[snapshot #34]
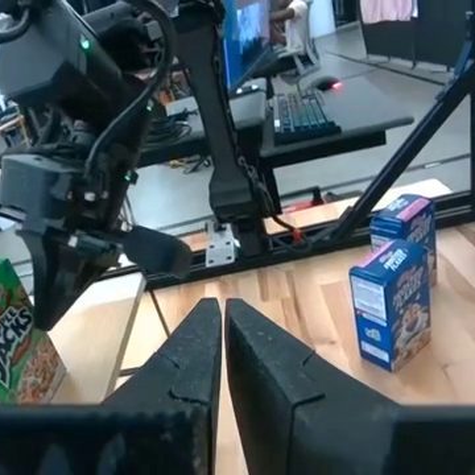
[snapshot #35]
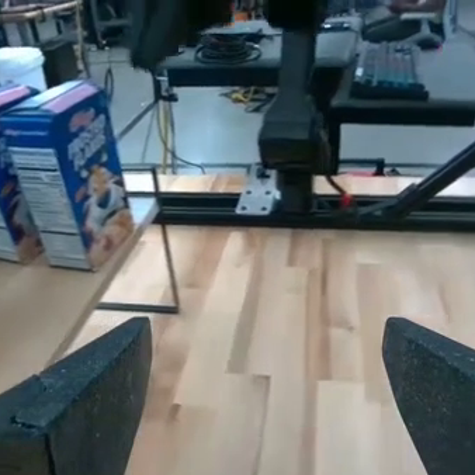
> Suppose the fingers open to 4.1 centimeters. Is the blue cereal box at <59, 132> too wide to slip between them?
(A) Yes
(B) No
(A)
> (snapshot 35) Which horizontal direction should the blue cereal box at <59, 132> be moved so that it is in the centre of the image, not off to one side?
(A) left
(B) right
(B)
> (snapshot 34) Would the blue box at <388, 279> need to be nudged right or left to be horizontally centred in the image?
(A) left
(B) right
(A)
